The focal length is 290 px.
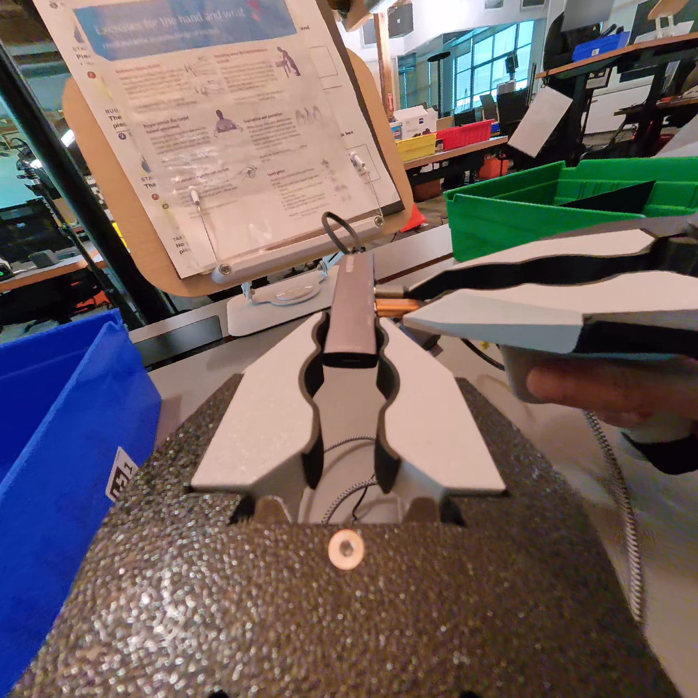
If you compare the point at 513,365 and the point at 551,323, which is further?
the point at 513,365

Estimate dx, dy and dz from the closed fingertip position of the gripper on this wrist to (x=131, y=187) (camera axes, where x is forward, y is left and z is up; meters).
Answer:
(0.140, 0.217, 0.146)

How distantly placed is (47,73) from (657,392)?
7.478 m

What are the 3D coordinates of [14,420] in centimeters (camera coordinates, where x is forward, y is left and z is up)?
(27.2, 31.1, -6.6)

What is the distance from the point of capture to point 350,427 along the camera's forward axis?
0.238m

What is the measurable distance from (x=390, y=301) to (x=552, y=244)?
7.8cm

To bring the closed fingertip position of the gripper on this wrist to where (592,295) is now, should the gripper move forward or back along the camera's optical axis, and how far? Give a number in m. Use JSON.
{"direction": "back", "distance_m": 0.052}

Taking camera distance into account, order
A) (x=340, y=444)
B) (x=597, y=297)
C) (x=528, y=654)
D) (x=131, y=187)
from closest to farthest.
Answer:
(x=528, y=654) → (x=597, y=297) → (x=340, y=444) → (x=131, y=187)

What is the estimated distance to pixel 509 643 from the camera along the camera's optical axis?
0.041 metres

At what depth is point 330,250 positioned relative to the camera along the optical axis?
0.357m

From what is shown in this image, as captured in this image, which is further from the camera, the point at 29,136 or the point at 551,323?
the point at 29,136

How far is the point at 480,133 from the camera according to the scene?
1853 millimetres

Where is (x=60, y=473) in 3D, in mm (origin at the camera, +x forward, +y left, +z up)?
(143, 141, -61)

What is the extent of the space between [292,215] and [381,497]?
302 mm

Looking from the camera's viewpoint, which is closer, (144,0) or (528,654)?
(528,654)

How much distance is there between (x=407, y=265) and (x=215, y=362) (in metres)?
0.345

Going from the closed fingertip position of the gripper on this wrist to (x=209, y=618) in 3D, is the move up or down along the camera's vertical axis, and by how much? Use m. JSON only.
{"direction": "down", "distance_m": 0.054}

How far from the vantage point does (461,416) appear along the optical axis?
0.266 feet

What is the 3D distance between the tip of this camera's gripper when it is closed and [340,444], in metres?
0.114

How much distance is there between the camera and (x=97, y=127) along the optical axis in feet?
0.931

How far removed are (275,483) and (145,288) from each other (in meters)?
0.785

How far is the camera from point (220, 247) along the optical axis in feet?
1.008

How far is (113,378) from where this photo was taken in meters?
0.225

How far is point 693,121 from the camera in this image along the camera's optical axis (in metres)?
2.579

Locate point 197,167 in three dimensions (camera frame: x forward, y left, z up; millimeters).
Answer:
(310, 161, 193)

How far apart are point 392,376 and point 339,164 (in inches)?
13.87

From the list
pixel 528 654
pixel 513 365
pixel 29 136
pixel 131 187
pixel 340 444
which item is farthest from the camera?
pixel 29 136
